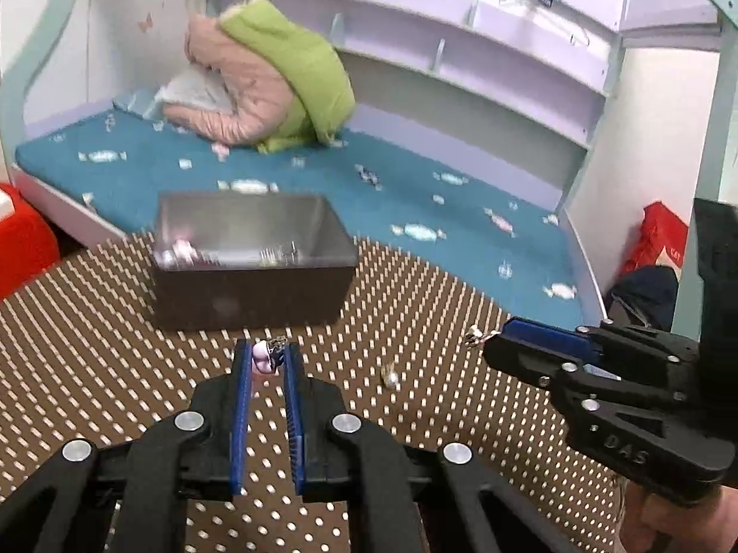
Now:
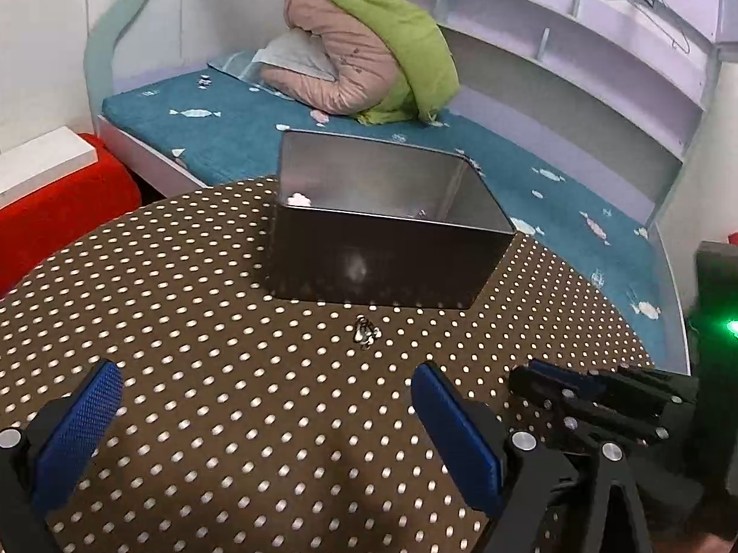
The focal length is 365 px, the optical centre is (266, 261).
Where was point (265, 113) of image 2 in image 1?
[168, 152]
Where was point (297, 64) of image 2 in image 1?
[198, 100]
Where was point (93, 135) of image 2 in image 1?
[8, 184]
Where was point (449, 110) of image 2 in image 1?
[349, 129]
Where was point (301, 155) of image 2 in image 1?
[179, 212]
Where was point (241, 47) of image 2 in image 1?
[145, 84]
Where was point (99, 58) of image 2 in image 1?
[11, 106]
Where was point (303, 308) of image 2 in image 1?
[189, 340]
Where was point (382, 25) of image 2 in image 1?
[278, 54]
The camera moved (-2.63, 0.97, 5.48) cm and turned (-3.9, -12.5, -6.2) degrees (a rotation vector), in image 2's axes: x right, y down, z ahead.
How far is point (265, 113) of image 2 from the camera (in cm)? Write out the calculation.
Match in image 1: (168, 152)
Lens distortion: too large to triangulate
Estimated depth ~ 112.2 cm
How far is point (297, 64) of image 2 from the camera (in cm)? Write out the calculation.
Match in image 1: (198, 100)
Lens distortion: too large to triangulate
Estimated depth ~ 117.1 cm
